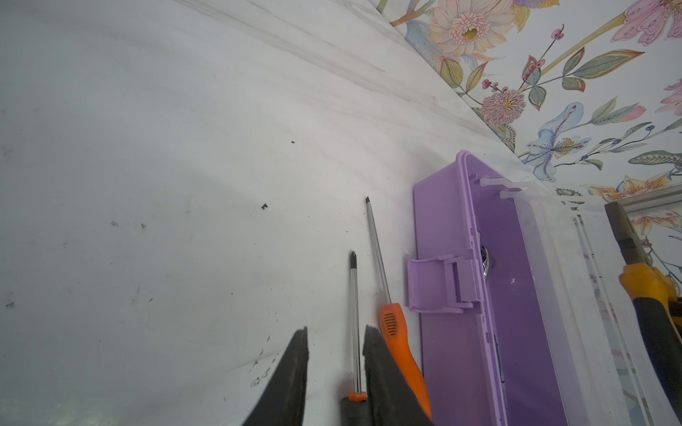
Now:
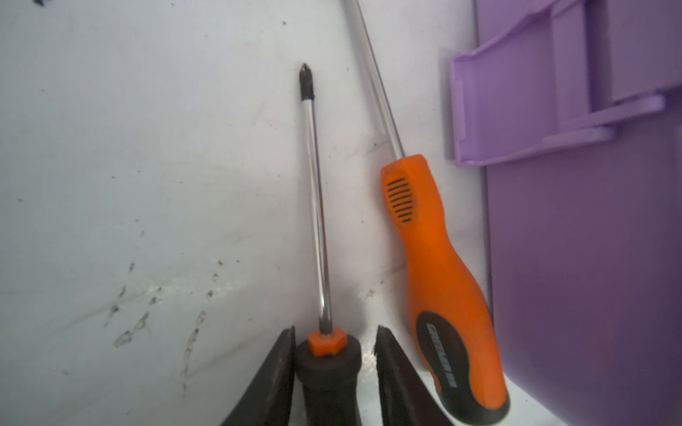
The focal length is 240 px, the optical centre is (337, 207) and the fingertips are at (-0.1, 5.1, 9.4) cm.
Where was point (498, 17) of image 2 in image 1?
[425, 249]
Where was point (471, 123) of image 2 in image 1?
[416, 291]
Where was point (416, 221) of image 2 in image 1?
[397, 335]
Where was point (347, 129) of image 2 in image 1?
[365, 282]
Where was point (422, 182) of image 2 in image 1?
[400, 316]
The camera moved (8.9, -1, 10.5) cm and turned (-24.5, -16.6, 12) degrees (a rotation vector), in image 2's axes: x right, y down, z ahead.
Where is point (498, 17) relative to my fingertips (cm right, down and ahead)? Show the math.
Same point in image 1: (425, 249)
Lens distortion: small, but non-square pixels can throw off triangulation
Depth ≈ 10.6 cm
Right of the camera ≈ 7.1 cm
Down from the camera ≈ -7.9 cm
From the fingertips = (right, down, depth) - fingertips = (7.1, -7.9, 10.6) - (-0.1, 5.1, 9.4) = (7.2, -13.0, 1.2) cm
If I closed now, would that point be between the fingertips? no
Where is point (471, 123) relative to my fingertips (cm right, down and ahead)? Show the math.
Same point in image 1: (416, 291)
Lens distortion: small, but non-square pixels can throw off triangulation
Depth ≈ 10.8 cm
Right of the camera ≈ 6.0 cm
Down from the camera ≈ -3.6 cm
From the fingertips = (right, down, depth) - fingertips = (6.0, -3.6, 10.8) - (-0.1, 5.1, 9.4) = (6.1, -8.7, 1.4) cm
If I closed now, would that point be between the fingertips? no
